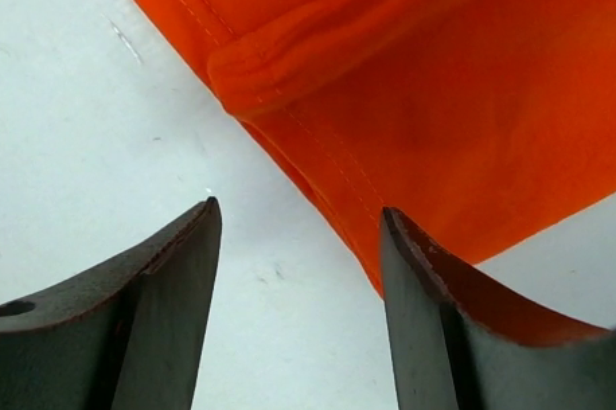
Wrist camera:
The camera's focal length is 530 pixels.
Left or right of the claw is the orange t-shirt at 472,30?
Answer:
Right.
Forward gap along the tool axis between gripper tips and the orange t-shirt at 472,30?
Answer:
48mm.
